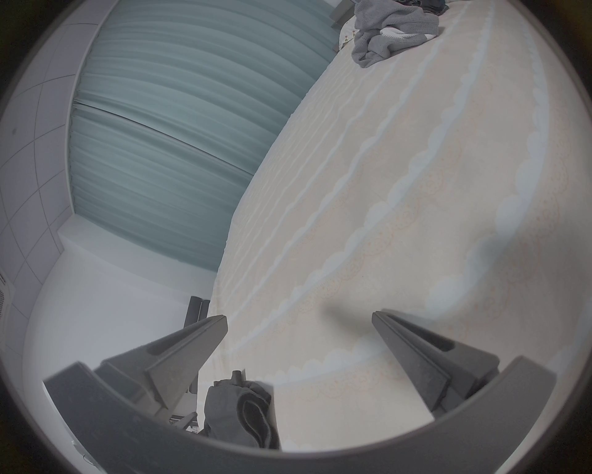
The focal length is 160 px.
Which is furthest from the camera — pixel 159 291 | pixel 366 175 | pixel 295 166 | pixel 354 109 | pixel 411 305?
pixel 159 291

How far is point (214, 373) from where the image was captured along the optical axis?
1.011 feet

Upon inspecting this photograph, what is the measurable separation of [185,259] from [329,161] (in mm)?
2402

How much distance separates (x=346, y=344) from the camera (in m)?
0.10

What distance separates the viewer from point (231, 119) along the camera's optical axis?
1046 millimetres

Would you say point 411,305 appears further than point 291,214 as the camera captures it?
No

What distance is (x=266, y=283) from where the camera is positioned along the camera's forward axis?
24.3 centimetres

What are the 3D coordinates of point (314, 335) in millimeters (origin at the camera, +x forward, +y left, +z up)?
(126, -17, -85)

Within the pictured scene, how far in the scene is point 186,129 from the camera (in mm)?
1012

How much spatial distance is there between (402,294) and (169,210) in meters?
2.03

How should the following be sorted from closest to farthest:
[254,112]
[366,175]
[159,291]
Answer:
[366,175], [254,112], [159,291]

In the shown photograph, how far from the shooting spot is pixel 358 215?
137mm

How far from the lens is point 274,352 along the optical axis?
16.2 cm

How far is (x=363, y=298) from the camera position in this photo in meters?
0.10

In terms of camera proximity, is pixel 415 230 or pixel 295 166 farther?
pixel 295 166

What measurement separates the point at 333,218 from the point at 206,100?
4.849 feet

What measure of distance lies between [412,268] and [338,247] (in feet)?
0.23

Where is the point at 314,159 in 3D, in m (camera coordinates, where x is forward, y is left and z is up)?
(0.265, -0.034, 0.137)

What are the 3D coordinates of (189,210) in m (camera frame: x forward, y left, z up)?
(1.518, 1.139, 0.282)

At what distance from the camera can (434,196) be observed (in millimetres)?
82

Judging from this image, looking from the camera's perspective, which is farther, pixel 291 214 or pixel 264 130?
pixel 264 130

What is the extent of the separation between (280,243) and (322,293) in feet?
0.43

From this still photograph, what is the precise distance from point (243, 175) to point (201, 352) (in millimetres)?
1516
